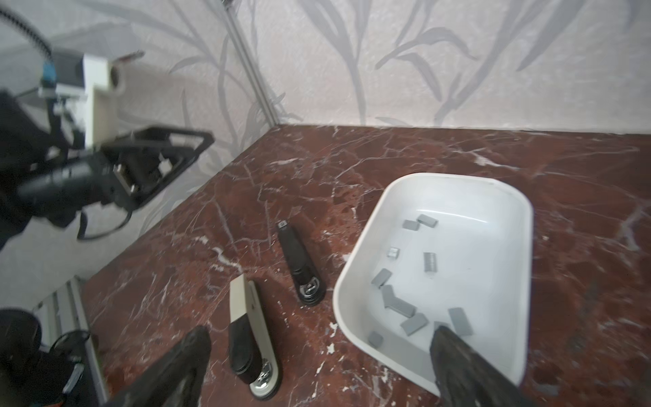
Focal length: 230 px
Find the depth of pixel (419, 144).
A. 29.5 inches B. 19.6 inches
B. 19.6 inches
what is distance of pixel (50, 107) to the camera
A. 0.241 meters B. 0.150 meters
A. 0.241 meters
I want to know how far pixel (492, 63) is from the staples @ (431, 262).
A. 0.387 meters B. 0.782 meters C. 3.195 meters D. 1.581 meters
A. 0.387 meters
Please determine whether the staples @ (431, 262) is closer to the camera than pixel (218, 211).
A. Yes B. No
A. Yes
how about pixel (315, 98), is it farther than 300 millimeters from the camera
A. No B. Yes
B. Yes
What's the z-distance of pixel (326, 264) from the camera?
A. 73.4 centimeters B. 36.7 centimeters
B. 36.7 centimeters
